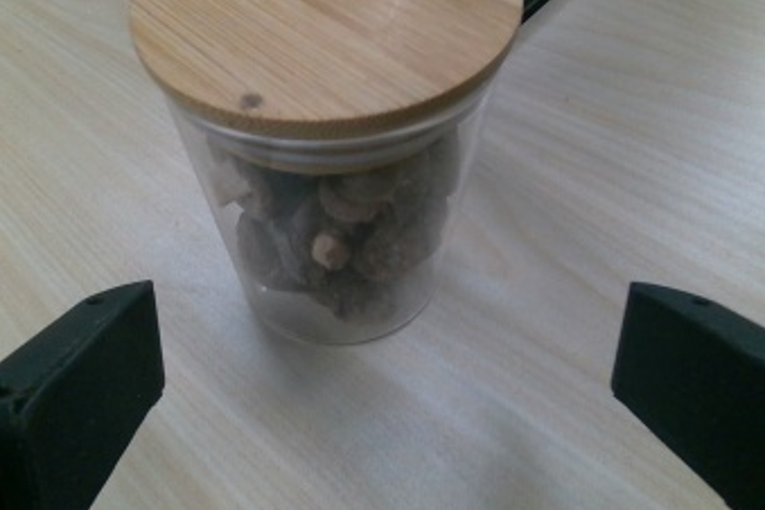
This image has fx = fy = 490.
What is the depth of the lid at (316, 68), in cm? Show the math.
Real span ≈ 5.3 cm
Edges: (150, 68), (495, 68)
Apparent span = 495 - 150 = 345 px
Distance = focal length * real span / apparent span = 490 * 5.3 / 345 = 7.5 cm
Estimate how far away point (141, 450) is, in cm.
12.8
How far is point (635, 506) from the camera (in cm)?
11.9
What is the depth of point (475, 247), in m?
0.158
